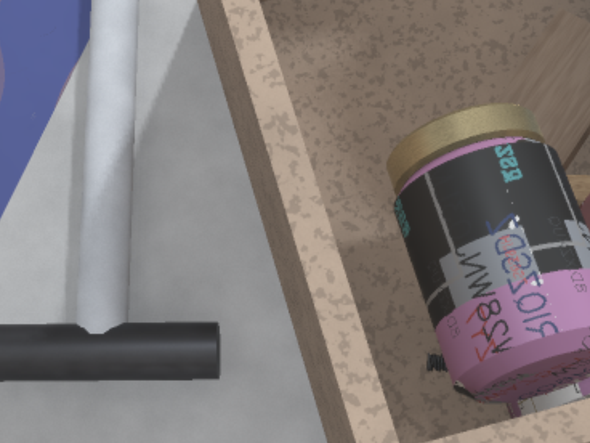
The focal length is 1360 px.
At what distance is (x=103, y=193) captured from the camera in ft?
2.120

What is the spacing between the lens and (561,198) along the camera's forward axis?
51.5 cm

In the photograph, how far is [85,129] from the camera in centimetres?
66.6

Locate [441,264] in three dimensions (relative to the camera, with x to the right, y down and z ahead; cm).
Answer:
(5.4, 1.6, 51.0)

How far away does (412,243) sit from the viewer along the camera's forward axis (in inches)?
20.70

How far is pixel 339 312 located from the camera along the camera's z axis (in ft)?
1.543

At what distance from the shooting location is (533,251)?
1.632ft

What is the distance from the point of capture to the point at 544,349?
1.598 feet

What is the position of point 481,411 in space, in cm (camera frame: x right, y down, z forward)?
(8.4, 8.6, 62.6)

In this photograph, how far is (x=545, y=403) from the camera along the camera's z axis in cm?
56.2

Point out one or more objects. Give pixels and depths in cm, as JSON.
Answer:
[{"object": "jar", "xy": [502, 256], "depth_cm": 49.8}, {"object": "hammer", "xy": [108, 178], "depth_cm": 64.9}]
